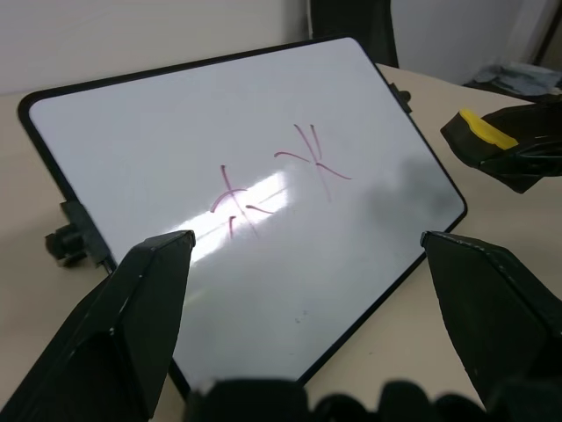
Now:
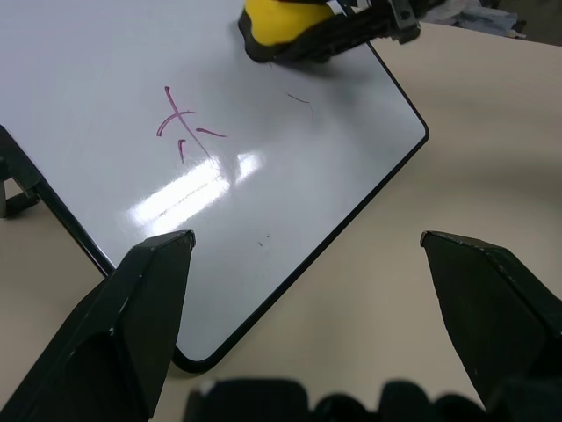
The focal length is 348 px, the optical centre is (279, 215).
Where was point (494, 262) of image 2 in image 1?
on the gripper
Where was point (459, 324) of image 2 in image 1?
on the gripper
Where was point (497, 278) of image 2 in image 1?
on the gripper
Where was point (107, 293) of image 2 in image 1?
on the gripper
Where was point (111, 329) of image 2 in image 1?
on the gripper
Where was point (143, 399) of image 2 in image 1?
on the gripper
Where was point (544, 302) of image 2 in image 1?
on the gripper
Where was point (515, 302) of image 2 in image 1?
on the gripper
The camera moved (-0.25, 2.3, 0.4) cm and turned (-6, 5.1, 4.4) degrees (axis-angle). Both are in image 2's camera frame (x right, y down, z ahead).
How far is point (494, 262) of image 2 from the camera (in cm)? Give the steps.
In image 1: it moves with the camera, so can't triangulate
Depth ~ 7.2 cm
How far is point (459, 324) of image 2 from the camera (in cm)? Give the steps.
In image 1: it moves with the camera, so can't triangulate
Depth ~ 8.2 cm
